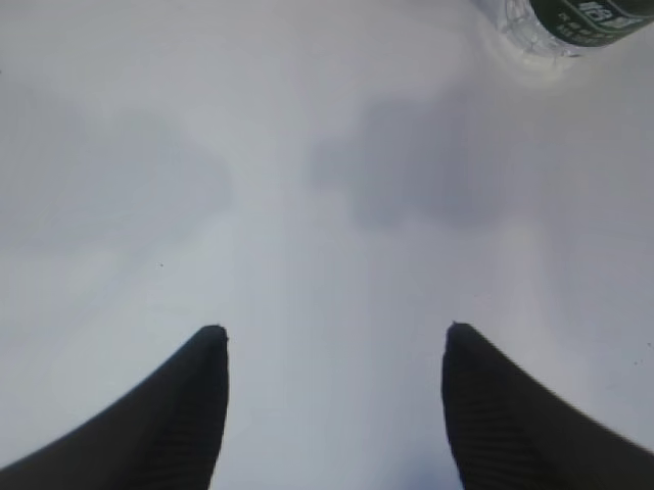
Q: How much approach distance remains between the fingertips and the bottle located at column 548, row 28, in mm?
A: Approximately 144 millimetres.
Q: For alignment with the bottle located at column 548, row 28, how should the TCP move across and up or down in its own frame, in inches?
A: 3.8 inches to the right, 3.0 inches up.
